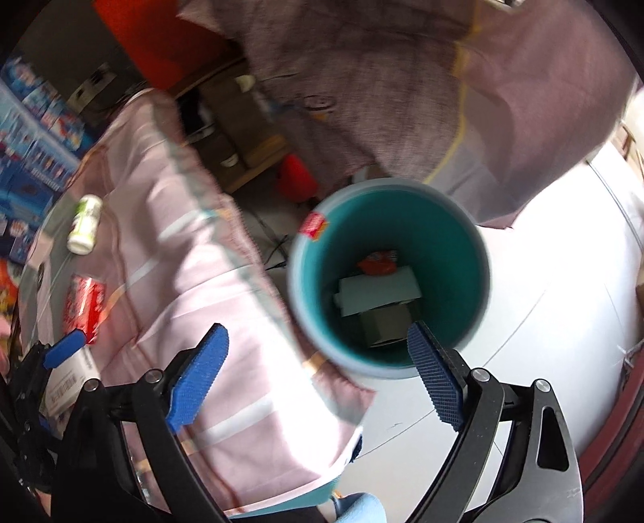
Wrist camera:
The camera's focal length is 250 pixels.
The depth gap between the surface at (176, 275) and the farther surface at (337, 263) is 8.3 inches.
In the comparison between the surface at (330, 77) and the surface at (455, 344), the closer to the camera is the surface at (455, 344).
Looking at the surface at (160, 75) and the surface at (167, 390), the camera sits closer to the surface at (167, 390).
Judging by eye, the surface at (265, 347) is 7.8 inches from the camera.
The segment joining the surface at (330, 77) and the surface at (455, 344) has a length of 15.3 inches.
